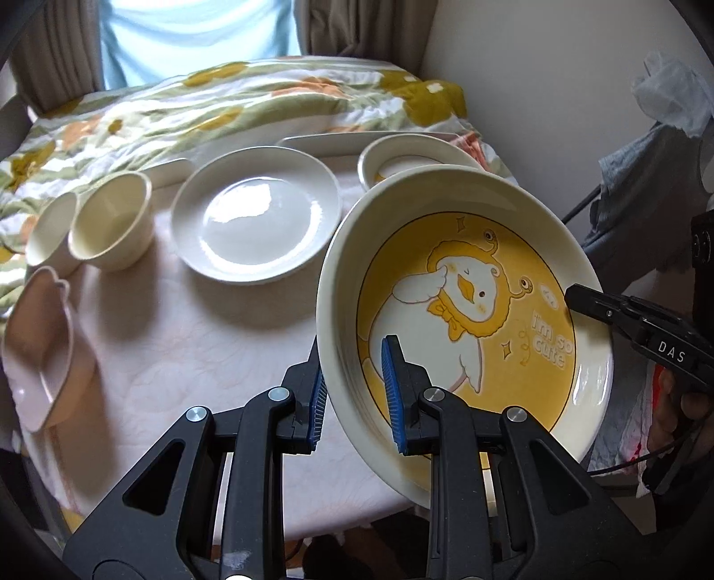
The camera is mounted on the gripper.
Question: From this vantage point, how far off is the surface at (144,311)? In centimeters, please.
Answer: About 21.0 centimeters from the camera.

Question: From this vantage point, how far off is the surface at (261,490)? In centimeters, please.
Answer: About 4.3 centimeters from the camera.

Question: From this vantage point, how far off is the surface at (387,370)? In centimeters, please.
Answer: About 9.7 centimeters from the camera.

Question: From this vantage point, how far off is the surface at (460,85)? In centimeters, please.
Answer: About 90.9 centimeters from the camera.

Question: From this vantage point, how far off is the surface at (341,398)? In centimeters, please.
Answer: About 8.9 centimeters from the camera.

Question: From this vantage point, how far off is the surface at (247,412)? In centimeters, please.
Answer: About 6.8 centimeters from the camera.

